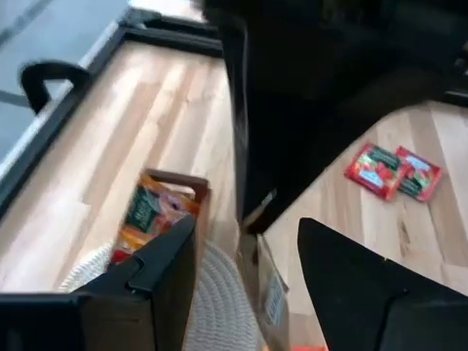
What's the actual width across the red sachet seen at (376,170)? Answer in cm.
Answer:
About 6.6 centimeters.
